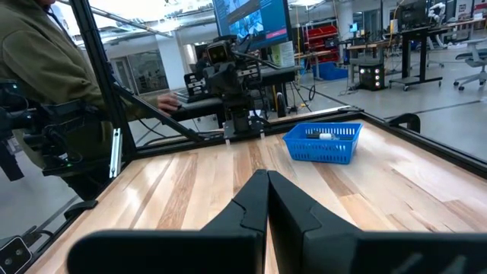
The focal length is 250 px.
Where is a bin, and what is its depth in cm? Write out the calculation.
Location: (323, 143)
Endpoints: (285, 143), (356, 143)
Size in pixels = 356 - 285 = 71 px
Real size ≈ 14.3 cm
Distance from the camera = focal length * real size / size in pixels = 250 * 14.3 / 71 = 50.4 cm
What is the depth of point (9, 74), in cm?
68.5
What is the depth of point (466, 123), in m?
2.618
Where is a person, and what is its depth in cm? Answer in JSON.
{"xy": [46, 68], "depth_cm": 69.3}
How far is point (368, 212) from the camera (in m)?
0.358
